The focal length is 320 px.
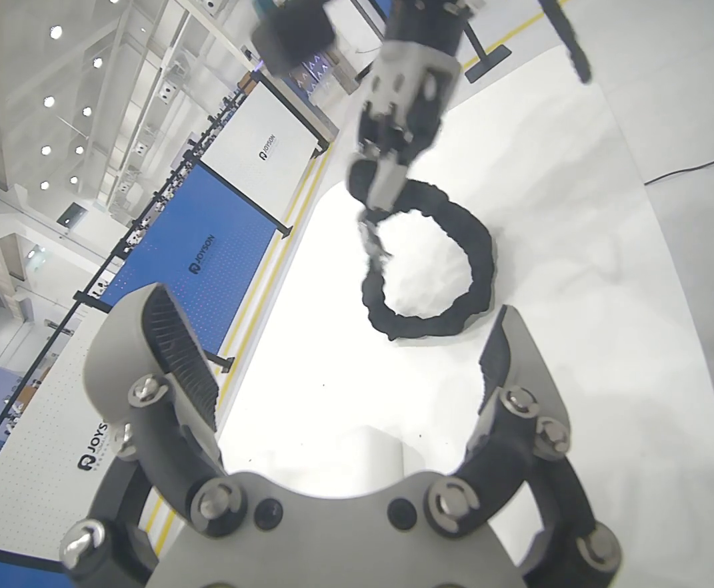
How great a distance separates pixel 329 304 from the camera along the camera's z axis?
51.7 cm

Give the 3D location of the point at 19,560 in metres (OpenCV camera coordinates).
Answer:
(-1.667, 1.328, 1.288)

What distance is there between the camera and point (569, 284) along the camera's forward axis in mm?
277

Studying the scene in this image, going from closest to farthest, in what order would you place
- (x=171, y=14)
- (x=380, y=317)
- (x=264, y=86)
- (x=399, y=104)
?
(x=399, y=104), (x=380, y=317), (x=264, y=86), (x=171, y=14)

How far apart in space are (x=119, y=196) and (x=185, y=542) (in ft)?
23.081

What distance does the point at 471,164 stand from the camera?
18.01 inches

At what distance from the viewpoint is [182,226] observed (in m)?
2.483

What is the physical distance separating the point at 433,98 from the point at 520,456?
230mm

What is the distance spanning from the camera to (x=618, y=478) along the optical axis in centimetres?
19.1

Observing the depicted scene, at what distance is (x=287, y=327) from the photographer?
0.569 metres

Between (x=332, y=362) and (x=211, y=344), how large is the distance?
8.416ft

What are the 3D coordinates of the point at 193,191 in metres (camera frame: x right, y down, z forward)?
(-1.360, -0.857, 2.527)

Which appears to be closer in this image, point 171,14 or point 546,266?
point 546,266

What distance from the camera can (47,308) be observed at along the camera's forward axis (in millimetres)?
4718

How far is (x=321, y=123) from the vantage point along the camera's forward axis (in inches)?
129.31

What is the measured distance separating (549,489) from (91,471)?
2310 mm

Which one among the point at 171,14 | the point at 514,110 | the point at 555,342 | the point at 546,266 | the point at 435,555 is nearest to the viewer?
the point at 435,555

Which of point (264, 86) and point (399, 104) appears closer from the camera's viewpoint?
point (399, 104)

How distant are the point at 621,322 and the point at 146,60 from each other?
6.626 metres

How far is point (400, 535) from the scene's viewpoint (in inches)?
2.24

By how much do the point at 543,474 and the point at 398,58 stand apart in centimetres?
24.4

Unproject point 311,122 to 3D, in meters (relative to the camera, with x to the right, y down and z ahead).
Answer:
(-0.468, -1.786, 3.226)

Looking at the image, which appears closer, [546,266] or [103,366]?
[103,366]
